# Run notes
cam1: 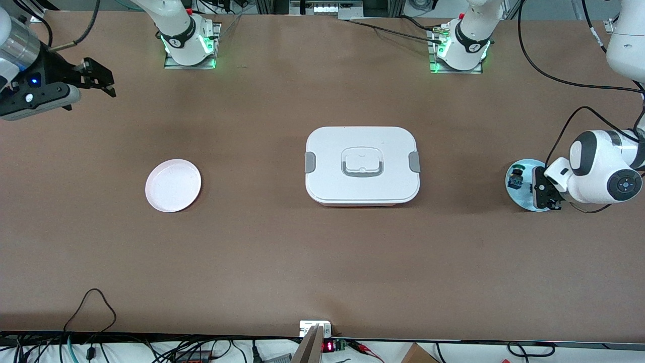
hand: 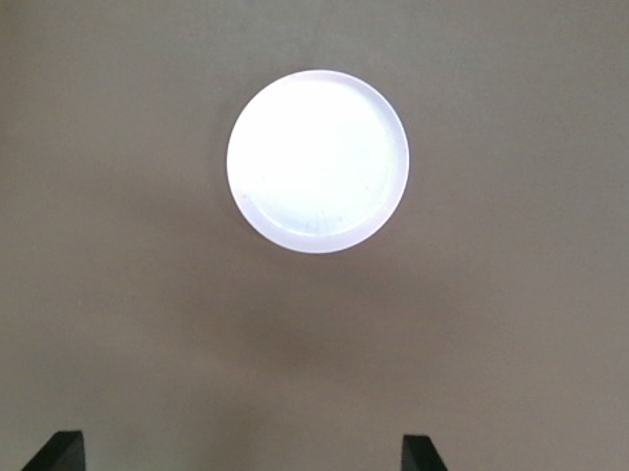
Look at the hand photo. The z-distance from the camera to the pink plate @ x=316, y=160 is 56.1 centimeters.
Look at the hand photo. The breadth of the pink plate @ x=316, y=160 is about 18.6 centimeters.
